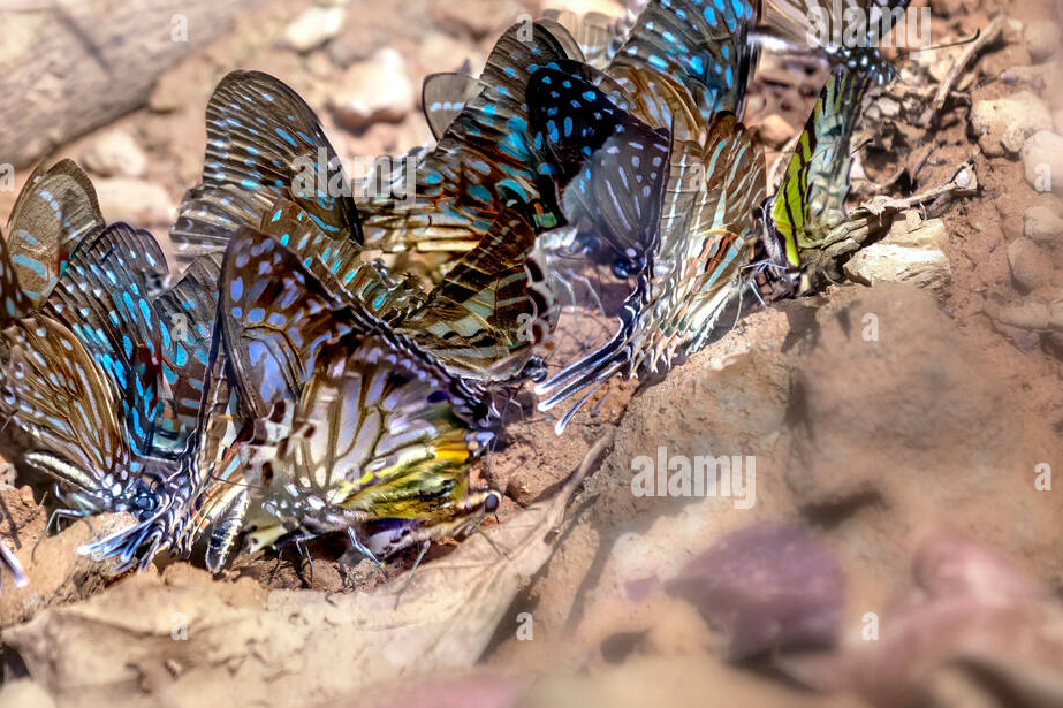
Q: distance from camera to the cluster of butterflies? I need it in cm.
A: approximately 21.0 cm
Q: Depth of the small stick seen at column 958, row 71 from the viewer? I need it in cm.
A: approximately 22.4 cm
Q: Tell me how far into the scene the surface at column 675, row 313 sits, measured from the camera. I need it in cm.
A: approximately 19.3 cm
Q: what depth is the surface at column 409, row 553 at
I need it in cm.
A: approximately 17.9 cm
Q: How far does the surface at column 308, row 528 lie from the point of view of this shot? I need it in cm.
A: approximately 18.0 cm
Q: If I'm looking through this camera, how far away is the surface at column 359, row 441? I need it in cm.
A: approximately 17.8 cm
